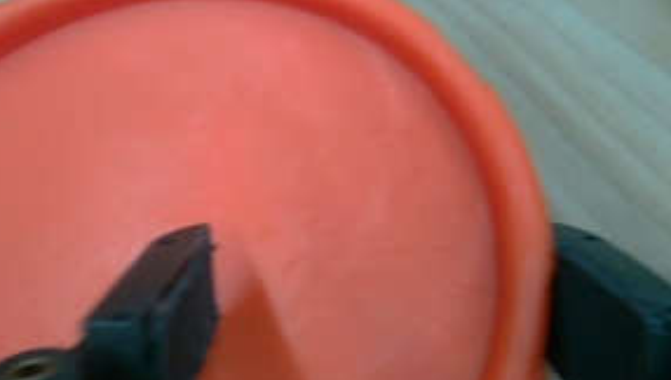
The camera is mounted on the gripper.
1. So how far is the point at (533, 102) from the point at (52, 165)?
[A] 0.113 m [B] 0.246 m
[A] 0.113 m
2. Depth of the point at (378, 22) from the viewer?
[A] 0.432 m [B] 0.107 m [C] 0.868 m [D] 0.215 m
[B] 0.107 m
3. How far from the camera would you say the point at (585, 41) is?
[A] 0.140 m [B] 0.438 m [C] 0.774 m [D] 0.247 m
[A] 0.140 m
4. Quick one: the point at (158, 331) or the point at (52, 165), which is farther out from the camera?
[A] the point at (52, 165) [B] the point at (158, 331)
[A] the point at (52, 165)
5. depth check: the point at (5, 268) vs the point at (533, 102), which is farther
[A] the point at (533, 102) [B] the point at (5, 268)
[A] the point at (533, 102)
